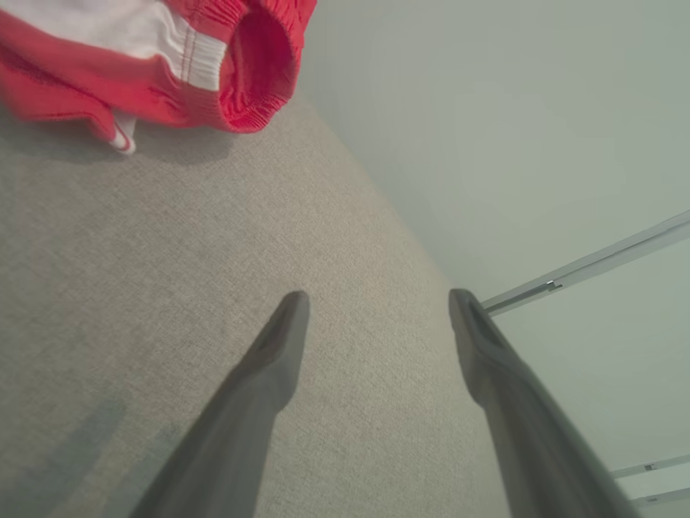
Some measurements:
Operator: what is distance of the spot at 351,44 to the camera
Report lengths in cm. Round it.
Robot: 65 centimetres
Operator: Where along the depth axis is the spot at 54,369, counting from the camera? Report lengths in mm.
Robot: 130 millimetres
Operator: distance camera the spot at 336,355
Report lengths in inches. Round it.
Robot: 9 inches
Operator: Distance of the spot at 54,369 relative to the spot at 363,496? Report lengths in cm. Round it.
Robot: 17 centimetres
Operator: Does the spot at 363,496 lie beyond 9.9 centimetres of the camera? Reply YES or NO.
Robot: YES
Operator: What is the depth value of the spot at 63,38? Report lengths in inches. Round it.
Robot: 5 inches
